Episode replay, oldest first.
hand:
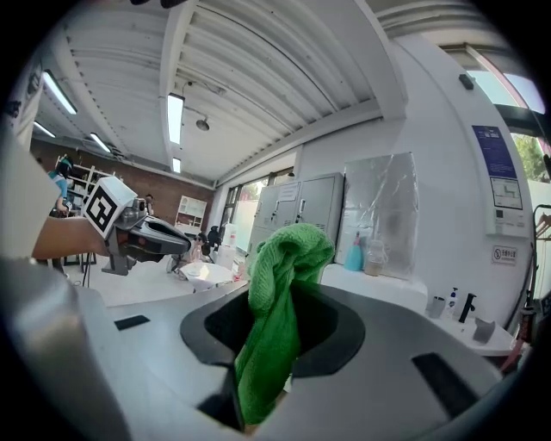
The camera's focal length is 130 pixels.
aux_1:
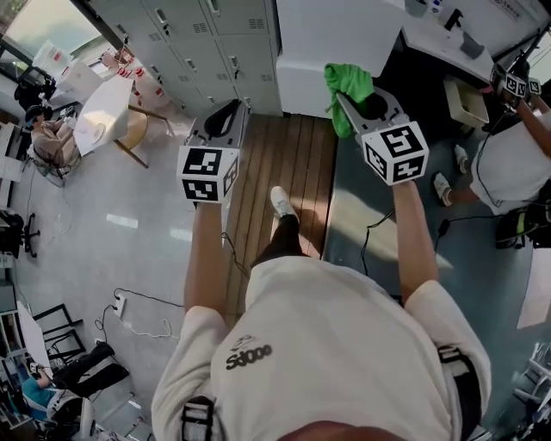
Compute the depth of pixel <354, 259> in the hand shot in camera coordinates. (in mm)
606 mm
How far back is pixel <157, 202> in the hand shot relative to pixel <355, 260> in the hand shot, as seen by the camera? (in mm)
3398 mm
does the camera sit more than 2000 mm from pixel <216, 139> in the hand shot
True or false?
True
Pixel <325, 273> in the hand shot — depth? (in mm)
634 mm
